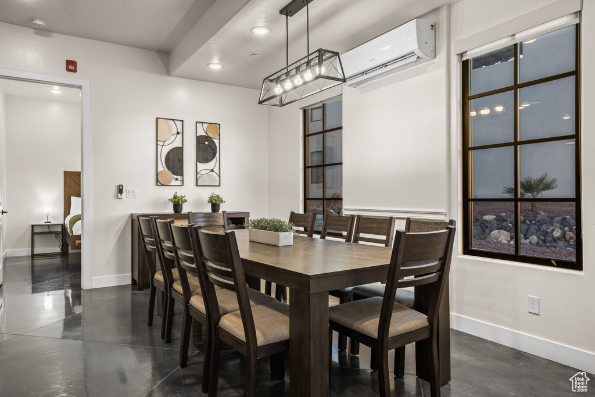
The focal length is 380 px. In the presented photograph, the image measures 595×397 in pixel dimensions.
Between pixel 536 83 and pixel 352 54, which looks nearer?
pixel 536 83

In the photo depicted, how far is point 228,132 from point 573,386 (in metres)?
4.57

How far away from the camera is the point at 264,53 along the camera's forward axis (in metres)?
4.14

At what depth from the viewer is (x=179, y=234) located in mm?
2027

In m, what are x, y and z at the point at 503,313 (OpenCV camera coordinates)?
(1.46, 0.82, 2.71)

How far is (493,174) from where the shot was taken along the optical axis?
9.53 feet

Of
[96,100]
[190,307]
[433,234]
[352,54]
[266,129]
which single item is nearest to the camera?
[433,234]

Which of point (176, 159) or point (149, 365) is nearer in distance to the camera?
point (149, 365)

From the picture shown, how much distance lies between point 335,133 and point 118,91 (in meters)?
2.64

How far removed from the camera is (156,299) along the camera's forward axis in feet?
11.8

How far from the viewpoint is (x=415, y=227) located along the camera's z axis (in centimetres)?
244

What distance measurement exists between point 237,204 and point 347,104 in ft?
7.25

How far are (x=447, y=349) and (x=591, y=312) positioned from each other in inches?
37.6

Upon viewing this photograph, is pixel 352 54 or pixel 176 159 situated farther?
pixel 176 159

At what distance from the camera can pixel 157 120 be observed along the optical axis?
15.8ft

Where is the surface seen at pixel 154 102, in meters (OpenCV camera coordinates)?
(-1.80, -1.20, 4.79)

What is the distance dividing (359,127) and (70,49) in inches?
132

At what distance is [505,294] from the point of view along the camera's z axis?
2.70 metres

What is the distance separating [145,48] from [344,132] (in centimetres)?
269

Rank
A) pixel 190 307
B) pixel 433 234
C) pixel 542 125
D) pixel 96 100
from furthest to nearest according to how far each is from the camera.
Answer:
pixel 96 100
pixel 542 125
pixel 190 307
pixel 433 234

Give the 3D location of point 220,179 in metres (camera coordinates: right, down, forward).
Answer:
(-1.07, -0.26, 5.31)

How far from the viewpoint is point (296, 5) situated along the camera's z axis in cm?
299

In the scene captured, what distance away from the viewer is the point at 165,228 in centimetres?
234
